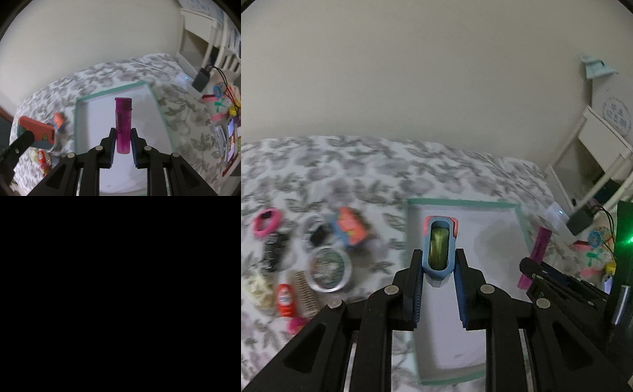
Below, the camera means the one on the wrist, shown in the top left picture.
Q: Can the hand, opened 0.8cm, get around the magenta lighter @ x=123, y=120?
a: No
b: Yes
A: a
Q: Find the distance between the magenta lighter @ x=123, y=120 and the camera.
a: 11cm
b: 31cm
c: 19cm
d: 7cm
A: a
